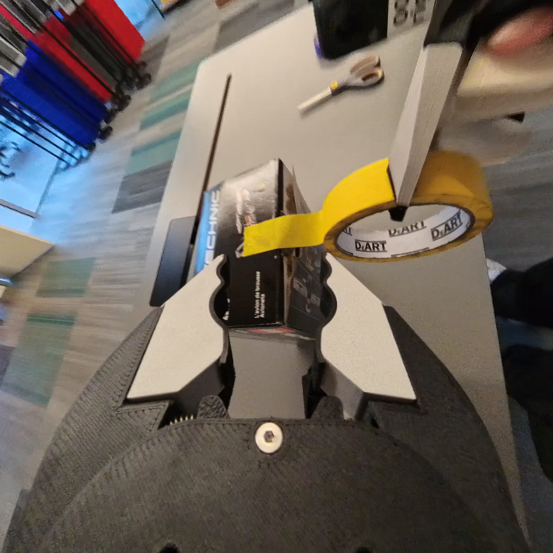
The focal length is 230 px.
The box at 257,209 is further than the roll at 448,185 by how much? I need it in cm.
8.2 centimeters
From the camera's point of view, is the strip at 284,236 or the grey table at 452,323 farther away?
the grey table
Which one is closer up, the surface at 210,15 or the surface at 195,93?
the surface at 195,93
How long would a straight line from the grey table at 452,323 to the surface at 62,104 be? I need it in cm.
428.4 centimeters
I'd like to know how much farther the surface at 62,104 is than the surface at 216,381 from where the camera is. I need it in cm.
269.8 centimeters
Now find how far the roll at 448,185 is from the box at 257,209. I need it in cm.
12.6 centimeters
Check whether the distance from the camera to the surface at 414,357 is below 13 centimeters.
yes
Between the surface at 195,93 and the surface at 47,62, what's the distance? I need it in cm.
336.9 centimeters
